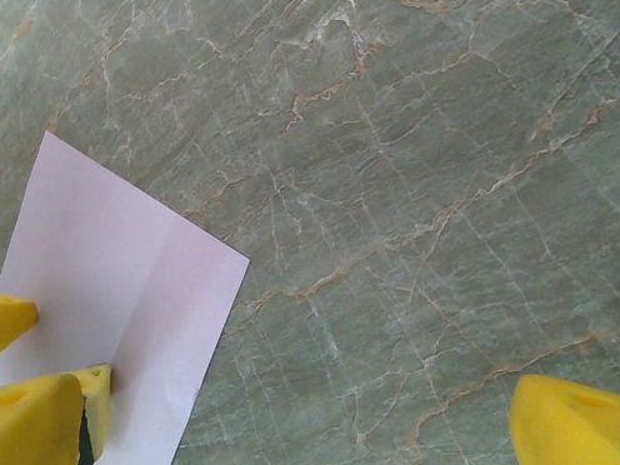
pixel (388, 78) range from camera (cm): 17.1
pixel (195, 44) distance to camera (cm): 23.1
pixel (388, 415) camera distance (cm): 16.0
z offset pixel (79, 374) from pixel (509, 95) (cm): 8.2
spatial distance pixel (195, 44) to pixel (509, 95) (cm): 15.1
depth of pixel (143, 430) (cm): 22.6
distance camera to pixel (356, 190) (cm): 17.4
